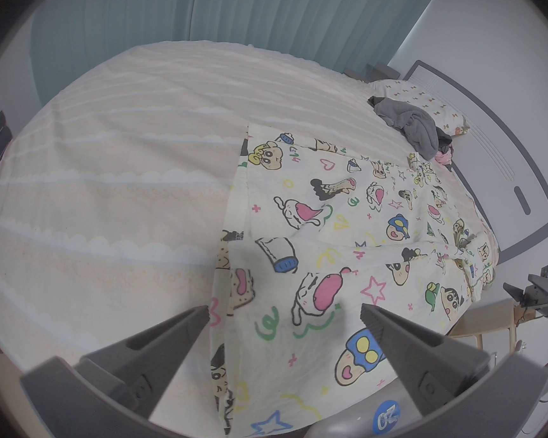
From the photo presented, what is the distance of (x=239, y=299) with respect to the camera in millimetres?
101

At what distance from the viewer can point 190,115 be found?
0.21 metres

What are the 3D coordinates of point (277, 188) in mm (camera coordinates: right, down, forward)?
(4, -31, 167)

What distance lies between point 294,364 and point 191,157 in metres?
0.21

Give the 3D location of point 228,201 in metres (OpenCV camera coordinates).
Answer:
(-0.042, -0.016, 0.147)

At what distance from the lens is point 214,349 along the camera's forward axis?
0.290 ft

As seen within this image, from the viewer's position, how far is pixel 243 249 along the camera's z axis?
4.69 inches

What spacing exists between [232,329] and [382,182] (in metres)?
0.28

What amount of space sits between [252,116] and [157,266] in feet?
0.80

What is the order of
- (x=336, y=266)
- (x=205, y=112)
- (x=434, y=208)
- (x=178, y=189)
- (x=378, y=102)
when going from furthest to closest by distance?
(x=378, y=102), (x=434, y=208), (x=205, y=112), (x=178, y=189), (x=336, y=266)

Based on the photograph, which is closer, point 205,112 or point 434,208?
point 205,112

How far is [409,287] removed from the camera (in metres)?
0.13

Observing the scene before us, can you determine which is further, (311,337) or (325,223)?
(325,223)

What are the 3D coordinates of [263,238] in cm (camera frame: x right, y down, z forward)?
(-0.8, 1.5, 12.8)

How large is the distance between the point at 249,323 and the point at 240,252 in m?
0.05

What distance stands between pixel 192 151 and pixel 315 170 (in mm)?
150

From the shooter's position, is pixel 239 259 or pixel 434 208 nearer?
pixel 239 259

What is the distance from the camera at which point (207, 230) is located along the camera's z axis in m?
0.13

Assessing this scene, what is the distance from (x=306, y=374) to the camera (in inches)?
3.05

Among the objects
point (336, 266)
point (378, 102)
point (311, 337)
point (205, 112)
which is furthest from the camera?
point (378, 102)

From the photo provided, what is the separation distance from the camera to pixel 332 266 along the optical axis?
0.386ft

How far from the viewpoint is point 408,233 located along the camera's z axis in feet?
0.62

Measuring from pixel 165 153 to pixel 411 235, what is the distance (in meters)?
0.33
